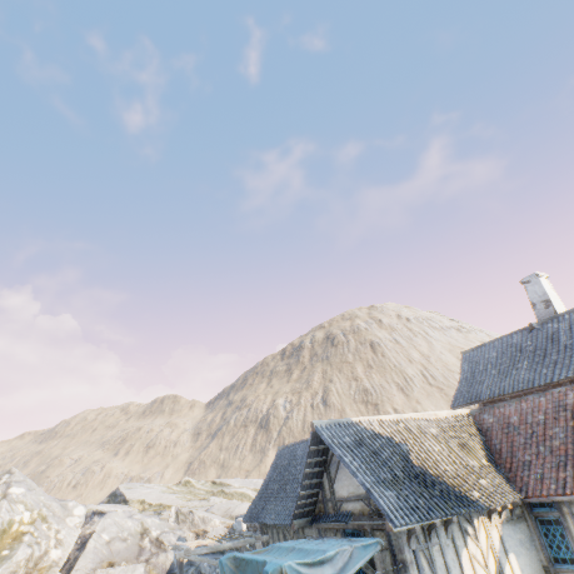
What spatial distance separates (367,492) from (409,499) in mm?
1176

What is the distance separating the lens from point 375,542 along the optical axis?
405 inches

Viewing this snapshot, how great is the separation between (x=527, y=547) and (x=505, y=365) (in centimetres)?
937

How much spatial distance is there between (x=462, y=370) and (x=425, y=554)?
44.6ft

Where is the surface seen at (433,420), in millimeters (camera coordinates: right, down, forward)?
(5410, 5155, 15424)

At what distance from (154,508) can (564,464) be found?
27381 millimetres

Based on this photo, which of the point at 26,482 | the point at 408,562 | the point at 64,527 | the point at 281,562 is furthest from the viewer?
the point at 26,482

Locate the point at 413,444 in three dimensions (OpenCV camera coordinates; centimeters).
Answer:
(416, 540, 1365)

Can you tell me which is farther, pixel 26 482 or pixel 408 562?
pixel 26 482

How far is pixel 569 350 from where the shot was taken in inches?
709

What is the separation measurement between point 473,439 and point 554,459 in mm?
2707

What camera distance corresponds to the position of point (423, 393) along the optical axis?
77126 millimetres

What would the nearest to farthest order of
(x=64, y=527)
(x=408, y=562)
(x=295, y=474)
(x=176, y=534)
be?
(x=408, y=562) → (x=295, y=474) → (x=64, y=527) → (x=176, y=534)

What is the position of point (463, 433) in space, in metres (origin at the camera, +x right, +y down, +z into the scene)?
(6.41, 5.52, 15.20)

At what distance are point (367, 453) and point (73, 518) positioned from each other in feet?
55.1

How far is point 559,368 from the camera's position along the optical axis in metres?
17.6

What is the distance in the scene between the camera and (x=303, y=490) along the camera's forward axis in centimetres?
1323

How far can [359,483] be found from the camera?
11.0 meters

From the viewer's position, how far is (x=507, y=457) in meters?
14.0

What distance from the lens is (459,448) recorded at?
14235 millimetres

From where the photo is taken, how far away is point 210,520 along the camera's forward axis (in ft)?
76.9

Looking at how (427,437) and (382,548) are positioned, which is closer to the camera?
(382,548)

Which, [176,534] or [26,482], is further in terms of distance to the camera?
[176,534]
